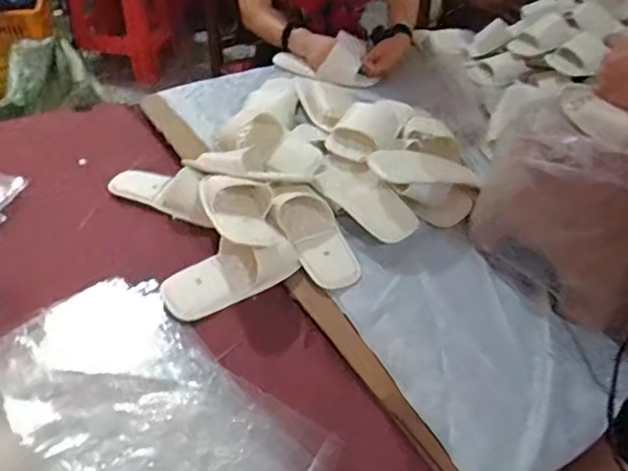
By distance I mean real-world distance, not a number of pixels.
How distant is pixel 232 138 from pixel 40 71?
0.559m

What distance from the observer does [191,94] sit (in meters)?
1.079

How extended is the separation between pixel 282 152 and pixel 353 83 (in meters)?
0.346

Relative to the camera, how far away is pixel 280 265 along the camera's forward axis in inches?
29.05

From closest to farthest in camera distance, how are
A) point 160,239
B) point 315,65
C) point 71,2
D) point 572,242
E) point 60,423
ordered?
point 60,423
point 572,242
point 160,239
point 315,65
point 71,2

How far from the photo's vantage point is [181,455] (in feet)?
1.838

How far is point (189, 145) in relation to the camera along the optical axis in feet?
3.176

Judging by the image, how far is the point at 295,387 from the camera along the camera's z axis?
63.6 cm

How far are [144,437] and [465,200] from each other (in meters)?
0.576

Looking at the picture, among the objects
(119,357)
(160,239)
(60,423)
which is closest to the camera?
(60,423)

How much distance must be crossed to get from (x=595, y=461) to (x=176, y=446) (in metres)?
0.575

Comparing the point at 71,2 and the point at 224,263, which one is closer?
the point at 224,263

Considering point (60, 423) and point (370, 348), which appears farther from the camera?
point (370, 348)

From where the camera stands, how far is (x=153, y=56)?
205.6 cm

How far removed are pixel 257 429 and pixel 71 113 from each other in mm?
741

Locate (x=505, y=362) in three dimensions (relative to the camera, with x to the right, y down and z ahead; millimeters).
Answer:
(237, 157, 668)

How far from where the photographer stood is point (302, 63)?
1153 millimetres

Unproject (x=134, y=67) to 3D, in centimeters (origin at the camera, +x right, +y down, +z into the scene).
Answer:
(-68.3, -63.9, 206.2)

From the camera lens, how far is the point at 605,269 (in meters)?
0.727

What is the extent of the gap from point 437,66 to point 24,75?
0.889 metres

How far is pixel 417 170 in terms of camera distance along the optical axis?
0.834 metres

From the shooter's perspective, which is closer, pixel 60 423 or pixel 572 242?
pixel 60 423

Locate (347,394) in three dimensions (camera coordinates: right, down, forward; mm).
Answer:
(39, 187, 636)
